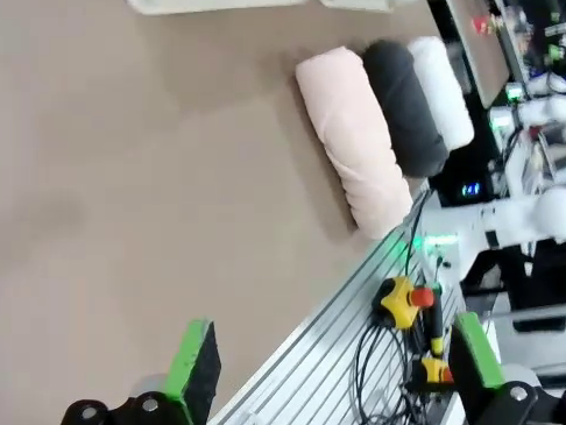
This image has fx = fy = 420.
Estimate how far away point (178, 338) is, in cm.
29.4
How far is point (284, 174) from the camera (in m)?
0.426
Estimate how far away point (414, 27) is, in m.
0.839
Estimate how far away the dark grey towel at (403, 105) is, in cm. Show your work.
Physical size ≈ 21.3 cm
Opposite edges: (380, 41), (430, 176)
Size in pixels = √((430 − 380)² + (176 − 41)²) = 144 px
Depth = focal length × physical size ÷ size in pixels = 420 × 21.3 ÷ 144 = 62.1 cm
